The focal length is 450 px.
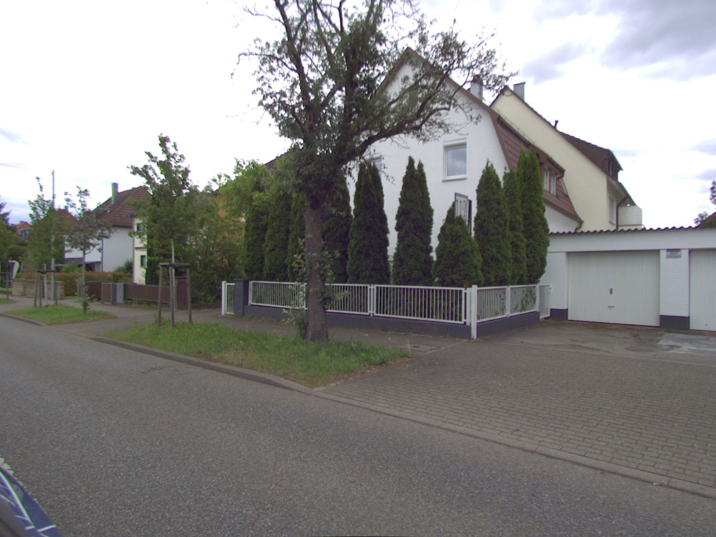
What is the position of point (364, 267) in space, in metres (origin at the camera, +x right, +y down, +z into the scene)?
(0.19, -0.02, 11.38)

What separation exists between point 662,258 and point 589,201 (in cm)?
1184

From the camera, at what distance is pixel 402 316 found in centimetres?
1062

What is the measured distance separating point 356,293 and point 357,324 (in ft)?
2.65

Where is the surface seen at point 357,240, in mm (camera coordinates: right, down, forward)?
(-6, -699, 11497)

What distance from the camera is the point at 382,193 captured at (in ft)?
39.0

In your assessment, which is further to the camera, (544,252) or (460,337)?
(544,252)

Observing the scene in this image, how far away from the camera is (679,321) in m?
11.7

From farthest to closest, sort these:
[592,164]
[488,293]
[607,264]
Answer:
[592,164] → [607,264] → [488,293]

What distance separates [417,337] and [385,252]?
273 centimetres

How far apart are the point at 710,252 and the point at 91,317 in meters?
19.4

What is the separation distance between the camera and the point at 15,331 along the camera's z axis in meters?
13.8

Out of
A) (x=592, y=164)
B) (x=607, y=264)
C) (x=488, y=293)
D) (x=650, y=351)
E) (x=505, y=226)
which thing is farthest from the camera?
(x=592, y=164)

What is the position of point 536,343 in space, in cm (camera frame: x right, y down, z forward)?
(353, 144, 875)

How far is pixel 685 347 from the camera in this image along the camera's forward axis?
9.15 metres

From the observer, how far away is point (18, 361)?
27.5 feet

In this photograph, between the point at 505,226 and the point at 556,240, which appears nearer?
the point at 505,226

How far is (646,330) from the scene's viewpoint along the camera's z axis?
11446mm

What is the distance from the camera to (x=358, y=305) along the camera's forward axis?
11661 millimetres

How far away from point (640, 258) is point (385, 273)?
24.1ft

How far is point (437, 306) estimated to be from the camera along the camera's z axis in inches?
397

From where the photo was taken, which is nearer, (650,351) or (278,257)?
(650,351)

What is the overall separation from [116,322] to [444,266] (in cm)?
1173
